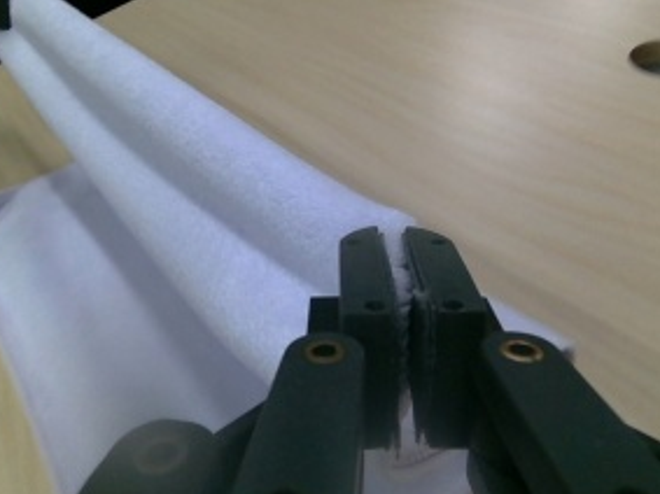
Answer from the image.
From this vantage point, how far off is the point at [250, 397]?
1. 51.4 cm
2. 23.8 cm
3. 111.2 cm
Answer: 2.
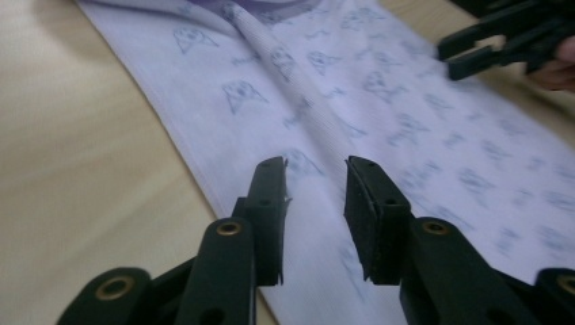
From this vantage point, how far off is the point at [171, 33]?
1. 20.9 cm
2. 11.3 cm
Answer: 1.
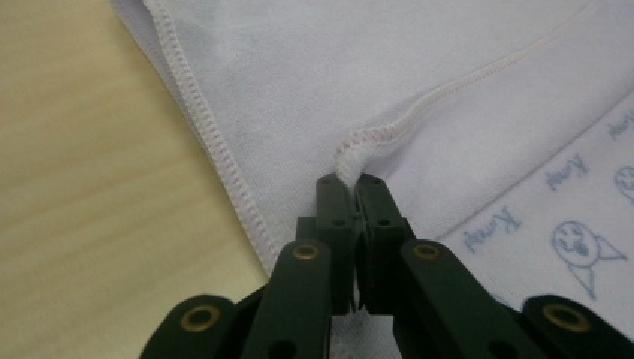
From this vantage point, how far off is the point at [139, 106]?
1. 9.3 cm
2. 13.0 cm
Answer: 2.
